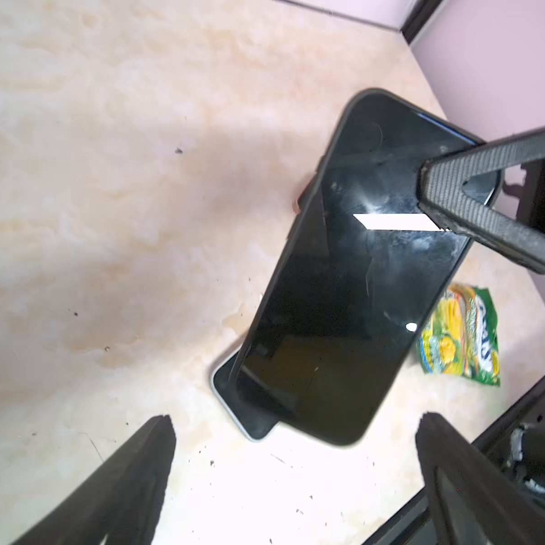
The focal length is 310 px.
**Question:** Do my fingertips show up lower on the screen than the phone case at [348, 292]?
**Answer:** Yes.

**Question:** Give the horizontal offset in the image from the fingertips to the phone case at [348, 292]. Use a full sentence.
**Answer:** Centering the tool tip on the phone case at [348, 292] calls for a sideways translation of 27 mm right.

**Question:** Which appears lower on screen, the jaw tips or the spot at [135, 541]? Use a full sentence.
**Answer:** In the 2D image, the spot at [135, 541] appears lower than the jaw tips.

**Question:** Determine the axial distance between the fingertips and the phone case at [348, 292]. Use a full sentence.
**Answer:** The fingertips would come level with the phone case at [348, 292] after a forward move of 59 mm.

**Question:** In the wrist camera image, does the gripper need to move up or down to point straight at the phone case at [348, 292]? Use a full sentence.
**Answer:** In the gripper's camera frame, the direction toward the phone case at [348, 292] is up.

